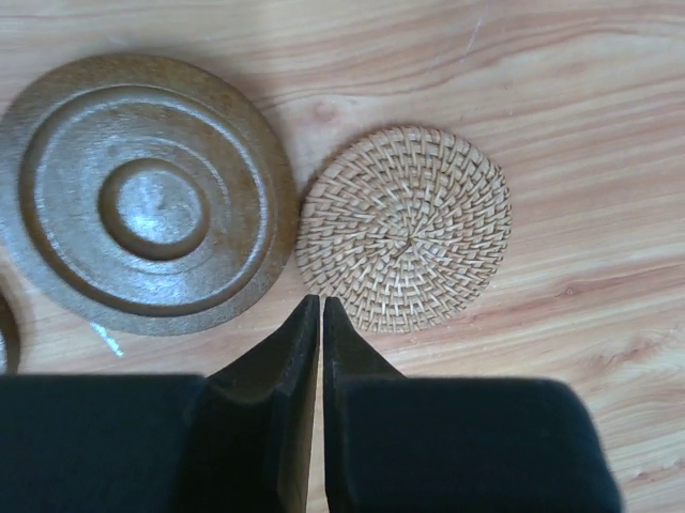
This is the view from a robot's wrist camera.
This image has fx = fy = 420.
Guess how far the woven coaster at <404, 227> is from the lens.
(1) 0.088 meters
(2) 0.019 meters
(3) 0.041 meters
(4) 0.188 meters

4

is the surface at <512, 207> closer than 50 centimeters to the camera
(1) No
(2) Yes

2

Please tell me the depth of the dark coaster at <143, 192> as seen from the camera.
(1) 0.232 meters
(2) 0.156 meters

2

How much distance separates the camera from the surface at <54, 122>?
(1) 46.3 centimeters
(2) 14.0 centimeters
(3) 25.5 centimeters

2

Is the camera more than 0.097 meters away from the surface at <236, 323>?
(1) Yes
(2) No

1

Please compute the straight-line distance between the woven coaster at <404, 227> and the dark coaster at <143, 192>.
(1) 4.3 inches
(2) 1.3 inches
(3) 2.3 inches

1

